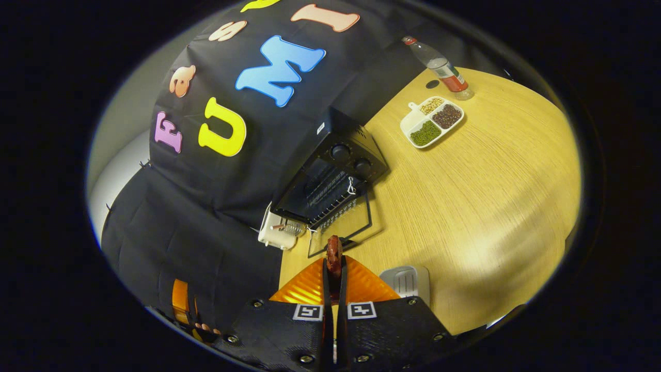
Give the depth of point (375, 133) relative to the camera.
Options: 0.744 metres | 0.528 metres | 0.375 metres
0.528 metres
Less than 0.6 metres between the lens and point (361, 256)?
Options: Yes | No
Yes
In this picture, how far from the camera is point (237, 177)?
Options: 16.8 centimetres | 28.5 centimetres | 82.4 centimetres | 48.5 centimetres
82.4 centimetres
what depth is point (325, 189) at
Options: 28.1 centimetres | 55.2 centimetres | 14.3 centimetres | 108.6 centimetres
55.2 centimetres
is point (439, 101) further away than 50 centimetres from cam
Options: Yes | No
No
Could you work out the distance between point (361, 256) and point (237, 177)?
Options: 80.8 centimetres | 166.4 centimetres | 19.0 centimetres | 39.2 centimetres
80.8 centimetres
